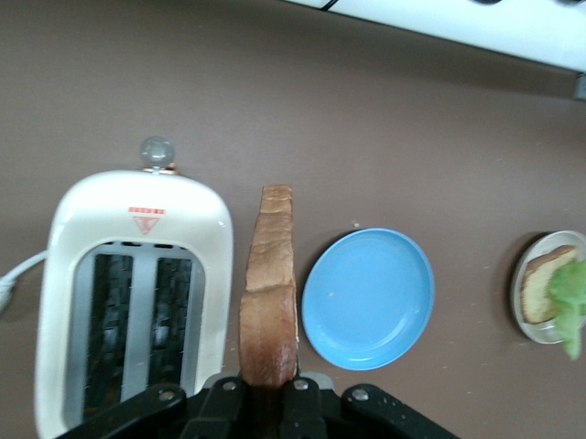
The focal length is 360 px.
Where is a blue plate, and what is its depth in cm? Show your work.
Location: (367, 304)
Endpoints: (317, 350), (419, 248)
Size in pixels = √((419 - 317)² + (350 - 248)²) = 144 px
True size ≈ 19.7 cm
Depth = focal length × true size / size in pixels = 360 × 19.7 / 144 = 49.2 cm
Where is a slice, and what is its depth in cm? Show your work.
Location: (537, 308)
Endpoints: (529, 322), (556, 248)
Size in pixels = √((556 - 529)² + (322 - 248)²) = 79 px
True size ≈ 13.6 cm
Depth = focal length × true size / size in pixels = 360 × 13.6 / 79 = 62.0 cm
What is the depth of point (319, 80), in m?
0.449
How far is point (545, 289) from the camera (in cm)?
59.0
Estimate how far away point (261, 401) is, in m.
0.119
